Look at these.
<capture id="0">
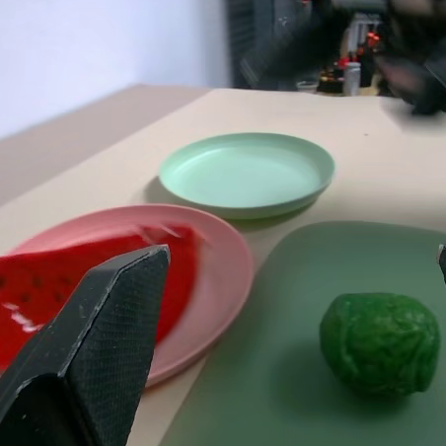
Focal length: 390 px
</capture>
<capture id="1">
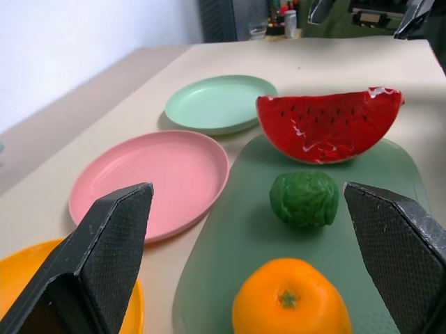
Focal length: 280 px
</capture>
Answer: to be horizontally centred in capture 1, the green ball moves left.
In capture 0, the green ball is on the right.
